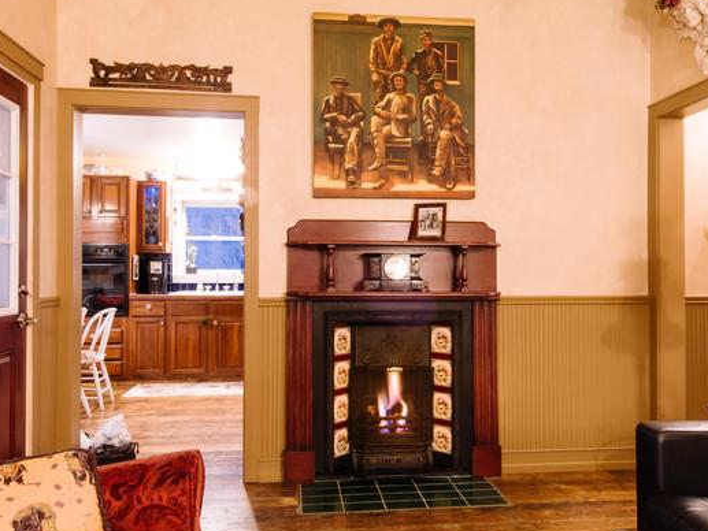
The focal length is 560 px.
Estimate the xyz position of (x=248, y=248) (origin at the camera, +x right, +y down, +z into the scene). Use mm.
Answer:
(-626, -101, 3288)

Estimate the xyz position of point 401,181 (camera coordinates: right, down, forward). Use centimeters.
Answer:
(29, -52, 340)

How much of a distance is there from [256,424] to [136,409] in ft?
7.23

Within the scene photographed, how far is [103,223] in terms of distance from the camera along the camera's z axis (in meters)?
6.83

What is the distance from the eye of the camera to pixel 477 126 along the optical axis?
346 cm

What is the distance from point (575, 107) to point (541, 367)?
65.2 inches

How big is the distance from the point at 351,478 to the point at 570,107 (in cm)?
265

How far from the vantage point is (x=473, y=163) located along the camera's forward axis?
3.44m

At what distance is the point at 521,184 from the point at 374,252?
1.03 meters

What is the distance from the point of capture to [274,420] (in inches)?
130

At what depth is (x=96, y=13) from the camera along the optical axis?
3220 mm

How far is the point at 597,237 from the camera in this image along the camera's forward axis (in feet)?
11.6

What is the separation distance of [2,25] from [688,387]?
452 cm

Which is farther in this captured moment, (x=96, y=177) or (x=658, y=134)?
(x=96, y=177)

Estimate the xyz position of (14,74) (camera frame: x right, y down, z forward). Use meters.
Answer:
(-1.70, -0.95, 2.75)

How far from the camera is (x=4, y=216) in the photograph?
8.98 feet

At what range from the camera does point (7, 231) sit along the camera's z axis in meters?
2.76

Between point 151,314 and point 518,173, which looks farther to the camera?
point 151,314

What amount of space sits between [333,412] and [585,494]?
1.45m

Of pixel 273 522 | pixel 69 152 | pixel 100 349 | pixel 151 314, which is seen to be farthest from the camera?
pixel 151 314

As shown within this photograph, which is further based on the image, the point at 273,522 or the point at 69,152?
the point at 69,152

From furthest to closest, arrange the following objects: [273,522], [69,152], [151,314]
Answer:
[151,314] → [69,152] → [273,522]

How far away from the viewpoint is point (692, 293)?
375 cm
